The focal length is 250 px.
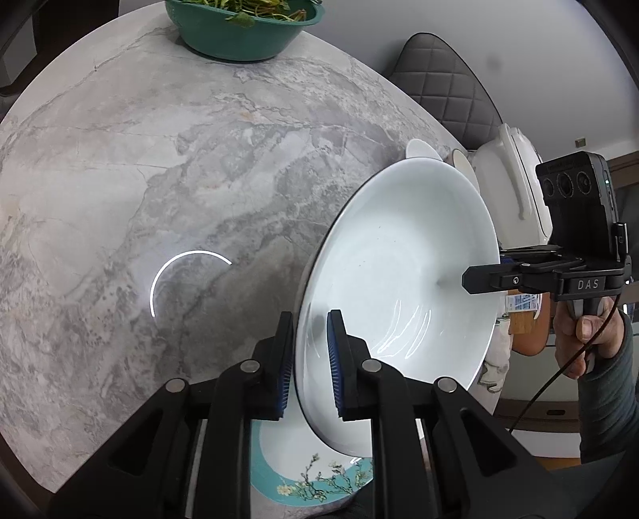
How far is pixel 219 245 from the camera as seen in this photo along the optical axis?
0.718 ft

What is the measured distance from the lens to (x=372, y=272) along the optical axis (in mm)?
156

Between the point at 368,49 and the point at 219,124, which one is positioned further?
the point at 368,49

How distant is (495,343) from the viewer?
1.506 ft

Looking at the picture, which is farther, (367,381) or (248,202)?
(248,202)

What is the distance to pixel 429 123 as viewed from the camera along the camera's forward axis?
447mm

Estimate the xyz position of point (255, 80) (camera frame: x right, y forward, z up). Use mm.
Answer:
(-75, 257, 233)

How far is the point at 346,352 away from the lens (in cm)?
8.9

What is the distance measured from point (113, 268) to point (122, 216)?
0.157 feet

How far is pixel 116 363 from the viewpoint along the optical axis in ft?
0.499

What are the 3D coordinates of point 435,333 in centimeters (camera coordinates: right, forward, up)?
(10.1, 17.6, -6.3)

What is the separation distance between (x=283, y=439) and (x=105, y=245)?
25.6 centimetres

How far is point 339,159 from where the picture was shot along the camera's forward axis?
298mm

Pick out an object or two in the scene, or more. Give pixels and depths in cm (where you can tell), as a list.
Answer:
- large white bowl [399,272]: 16.6 cm
- teal floral plate [319,479]
- marble table [167,168]: 19.9 cm

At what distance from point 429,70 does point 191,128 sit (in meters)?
0.748

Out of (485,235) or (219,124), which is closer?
(485,235)

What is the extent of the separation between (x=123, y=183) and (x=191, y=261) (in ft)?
0.349

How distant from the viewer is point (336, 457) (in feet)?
0.739
